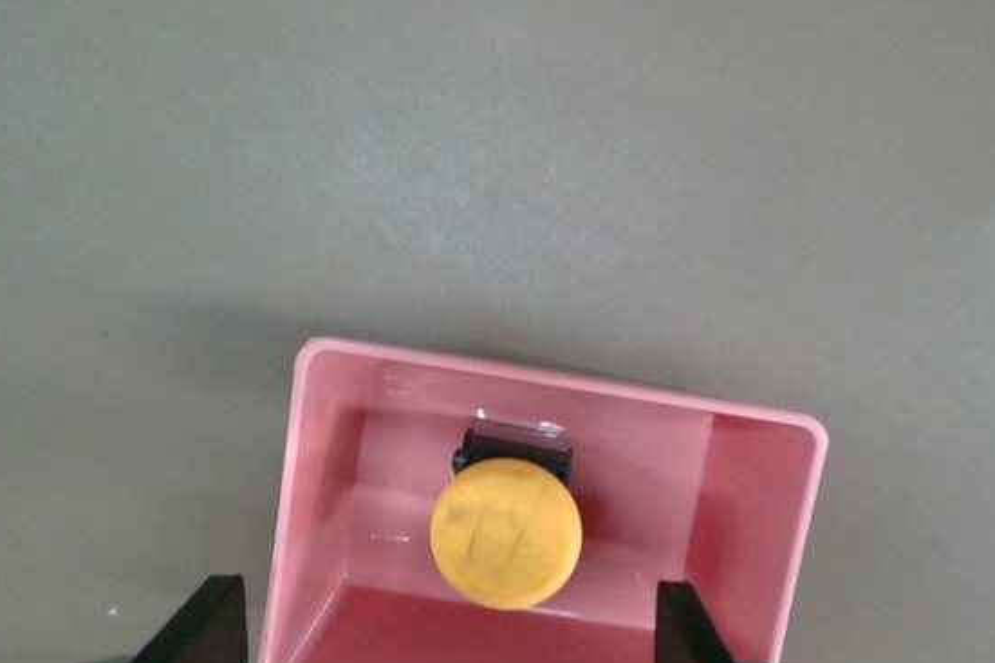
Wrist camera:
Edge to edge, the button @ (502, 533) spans 4 centimeters.
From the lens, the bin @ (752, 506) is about 22 centimeters away.
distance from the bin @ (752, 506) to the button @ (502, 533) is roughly 9 centimeters
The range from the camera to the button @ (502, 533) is 18 centimeters.
